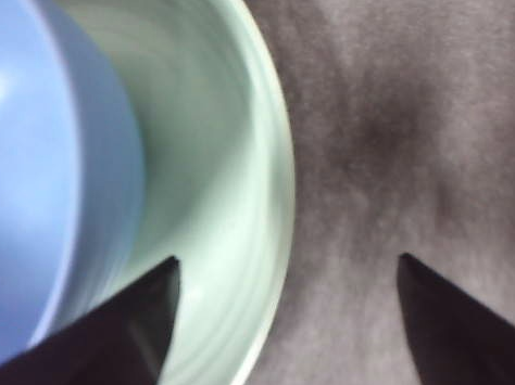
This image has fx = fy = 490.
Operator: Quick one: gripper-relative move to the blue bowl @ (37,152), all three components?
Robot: left by 9.8 centimeters, then up by 0.3 centimeters, then forward by 7.6 centimeters
